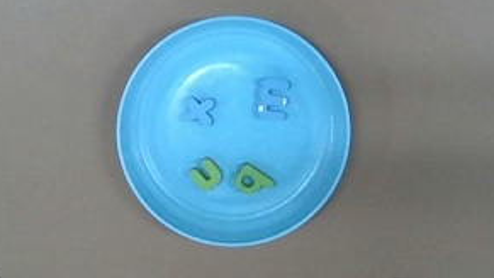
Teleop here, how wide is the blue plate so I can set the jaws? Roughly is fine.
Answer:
20 centimetres.
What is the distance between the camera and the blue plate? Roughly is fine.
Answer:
58 centimetres.
